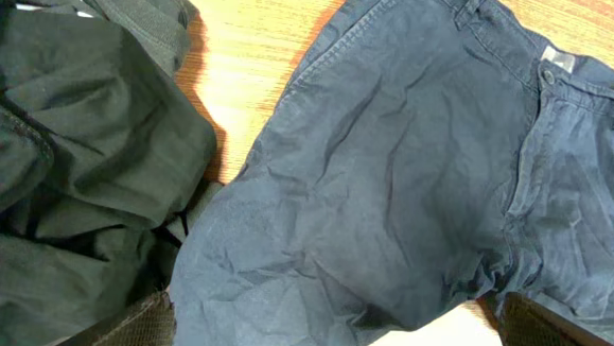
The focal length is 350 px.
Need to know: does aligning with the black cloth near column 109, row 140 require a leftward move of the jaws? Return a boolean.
True

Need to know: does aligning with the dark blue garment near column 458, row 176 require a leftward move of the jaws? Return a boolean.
False

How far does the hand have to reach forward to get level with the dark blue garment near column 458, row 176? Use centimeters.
22.7 cm.

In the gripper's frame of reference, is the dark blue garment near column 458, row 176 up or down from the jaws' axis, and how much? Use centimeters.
6.2 cm down.

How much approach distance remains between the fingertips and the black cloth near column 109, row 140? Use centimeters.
13.0 cm.

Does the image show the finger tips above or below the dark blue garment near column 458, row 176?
Below.

